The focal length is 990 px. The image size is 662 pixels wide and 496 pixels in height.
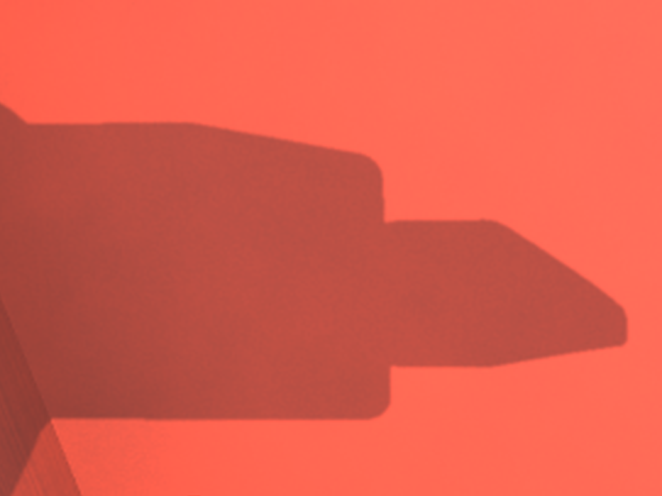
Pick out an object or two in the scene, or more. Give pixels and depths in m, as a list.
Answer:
- tray [531, 164]: 0.157 m

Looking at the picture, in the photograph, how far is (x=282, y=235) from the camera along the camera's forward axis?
16.9 centimetres

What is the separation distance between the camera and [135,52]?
0.535ft

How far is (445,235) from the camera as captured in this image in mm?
164

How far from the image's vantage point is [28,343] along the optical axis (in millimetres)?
184

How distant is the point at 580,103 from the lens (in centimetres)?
15.3

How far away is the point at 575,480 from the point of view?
0.175 m
